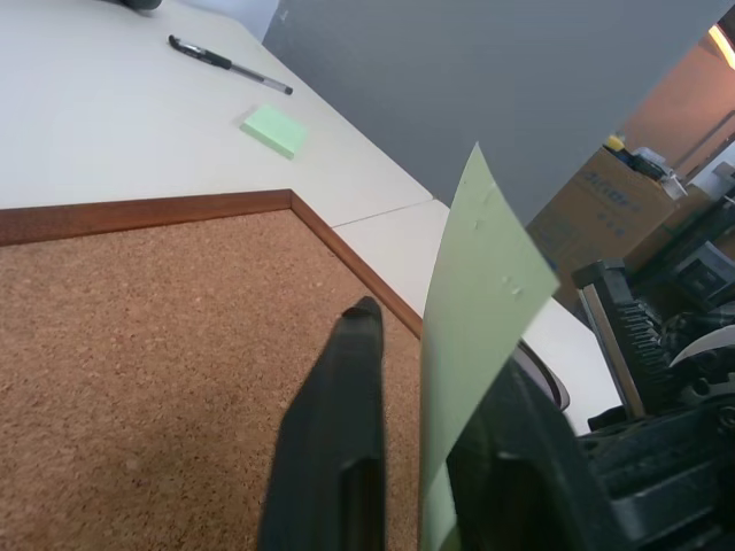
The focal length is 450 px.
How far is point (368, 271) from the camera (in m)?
0.302
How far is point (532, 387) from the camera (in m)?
0.071
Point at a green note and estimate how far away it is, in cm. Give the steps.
Location: (277, 131)
Edges: (251, 115), (301, 145)
Span in the image = sqrt((301 - 251)**2 + (145 - 115)**2) = 58 px
True span ~ 5.2 cm
Depth = focal length * true span / span in the image = 450 * 5.2 / 58 = 40.3 cm
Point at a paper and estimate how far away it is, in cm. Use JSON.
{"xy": [494, 281], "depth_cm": 6.3}
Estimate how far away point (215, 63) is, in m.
0.477
